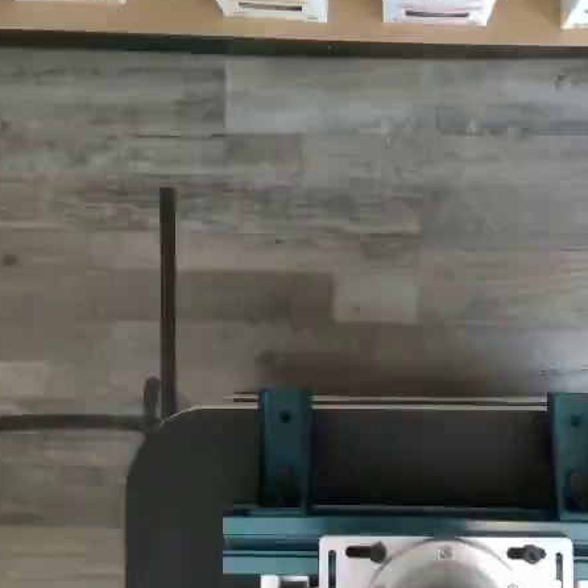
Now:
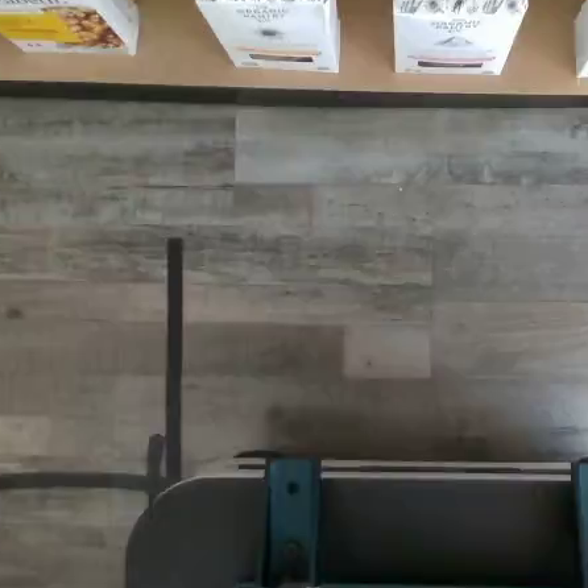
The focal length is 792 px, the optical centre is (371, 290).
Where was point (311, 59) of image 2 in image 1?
[301, 8]
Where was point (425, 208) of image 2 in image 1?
[412, 158]
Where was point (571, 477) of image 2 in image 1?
[547, 408]
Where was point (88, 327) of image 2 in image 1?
[84, 274]
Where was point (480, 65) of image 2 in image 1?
[467, 14]
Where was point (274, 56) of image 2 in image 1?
[264, 4]
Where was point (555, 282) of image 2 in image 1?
[539, 231]
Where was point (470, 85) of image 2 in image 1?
[457, 35]
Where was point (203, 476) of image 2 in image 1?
[200, 407]
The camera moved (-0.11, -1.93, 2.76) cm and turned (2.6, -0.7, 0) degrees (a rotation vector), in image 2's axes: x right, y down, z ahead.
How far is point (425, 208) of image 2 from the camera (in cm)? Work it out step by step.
Match in image 1: (412, 158)
Lens distortion: small
With the camera's turn undone = (412, 158) rotated by (-2.6, 0.7, 0) degrees = (421, 195)
Disparity in y = 195 − 208 = -13 px
Pixels from centre = 195 − 290 = -95 px
Depth = (focal length × move down − pixels from centre × move ahead) / disparity = (792 × (-1.93) − (-95) × 2.76) / (-13) = (-1528.56 − (-262.2)) / (-13) = -1266.36 / (-13) = 97.4 cm
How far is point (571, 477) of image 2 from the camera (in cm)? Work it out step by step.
Match in image 1: (547, 408)
Lens distortion: small
With the camera's turn undone = (547, 408) rotated by (-2.6, 0.7, 0) degrees = (559, 445)
Disparity in y = 445 − 477 = -32 px
Pixels from centre = 445 − 290 = 155 px
Depth = (focal length × move down − pixels from centre × move ahead) / disparity = (792 × (-1.93) − 155 × 2.76) / (-32) = (-1528.56 − 427.8) / (-32) = -1956.36 / (-32) = 61.1 cm
